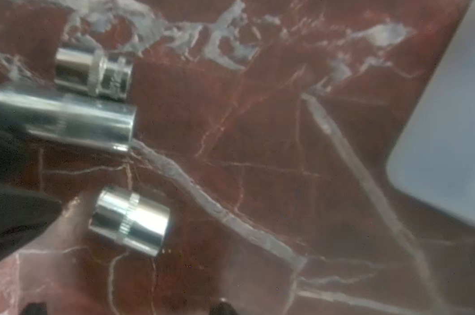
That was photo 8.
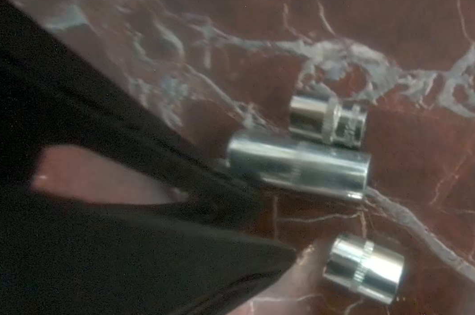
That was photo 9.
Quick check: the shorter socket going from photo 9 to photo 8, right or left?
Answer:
left
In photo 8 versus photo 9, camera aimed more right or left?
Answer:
right
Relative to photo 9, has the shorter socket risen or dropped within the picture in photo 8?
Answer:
risen
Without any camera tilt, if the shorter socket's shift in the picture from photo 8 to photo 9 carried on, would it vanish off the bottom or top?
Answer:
bottom
